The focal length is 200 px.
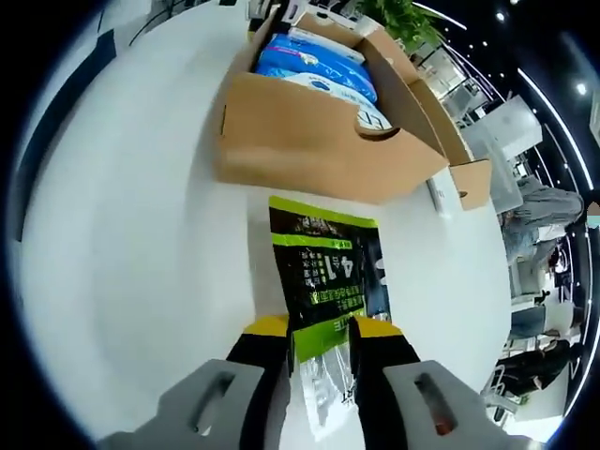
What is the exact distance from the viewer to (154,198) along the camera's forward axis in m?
0.108

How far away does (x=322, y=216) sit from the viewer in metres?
0.141

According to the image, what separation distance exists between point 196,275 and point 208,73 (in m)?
0.232

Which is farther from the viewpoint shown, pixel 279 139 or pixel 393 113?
pixel 393 113

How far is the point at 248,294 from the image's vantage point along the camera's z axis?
12.0 cm

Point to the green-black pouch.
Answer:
[323,281]

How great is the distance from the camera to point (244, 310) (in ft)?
0.379

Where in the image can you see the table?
(122, 234)

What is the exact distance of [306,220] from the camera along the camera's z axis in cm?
13.1

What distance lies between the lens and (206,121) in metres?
0.143

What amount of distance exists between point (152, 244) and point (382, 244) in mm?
198

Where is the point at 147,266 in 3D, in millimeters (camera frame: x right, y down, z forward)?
(-107, 25, 94)

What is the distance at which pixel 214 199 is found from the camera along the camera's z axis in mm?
129

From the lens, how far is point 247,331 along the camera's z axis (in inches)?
3.27

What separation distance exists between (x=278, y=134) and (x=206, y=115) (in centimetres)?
10.6

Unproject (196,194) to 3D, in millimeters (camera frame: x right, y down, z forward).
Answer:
(-83, -24, 123)

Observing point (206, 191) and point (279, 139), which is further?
point (206, 191)

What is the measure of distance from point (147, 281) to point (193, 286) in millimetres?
34

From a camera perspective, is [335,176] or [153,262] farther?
[335,176]
